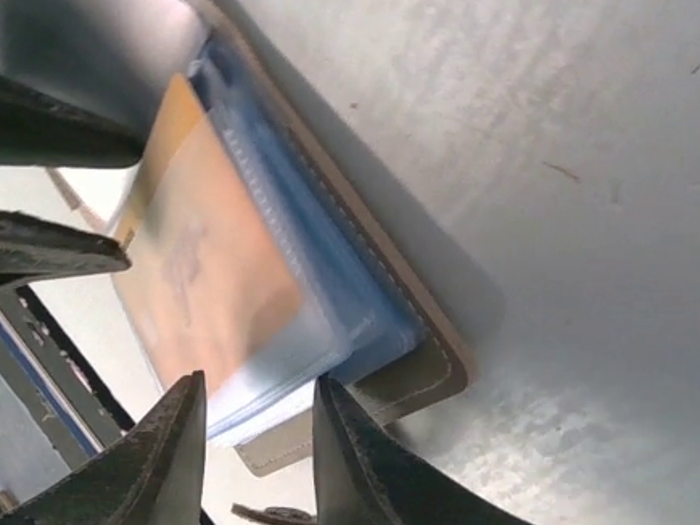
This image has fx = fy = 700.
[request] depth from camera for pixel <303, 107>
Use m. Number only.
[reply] 0.134
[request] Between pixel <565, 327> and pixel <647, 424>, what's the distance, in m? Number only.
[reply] 0.020
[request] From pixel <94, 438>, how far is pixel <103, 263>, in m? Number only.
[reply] 0.213
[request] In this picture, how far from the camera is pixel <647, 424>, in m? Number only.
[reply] 0.115
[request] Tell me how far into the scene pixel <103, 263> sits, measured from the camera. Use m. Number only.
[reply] 0.161
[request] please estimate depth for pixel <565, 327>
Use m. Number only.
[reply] 0.117
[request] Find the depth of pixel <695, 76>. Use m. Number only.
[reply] 0.089
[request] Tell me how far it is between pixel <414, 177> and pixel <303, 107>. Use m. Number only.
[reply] 0.027
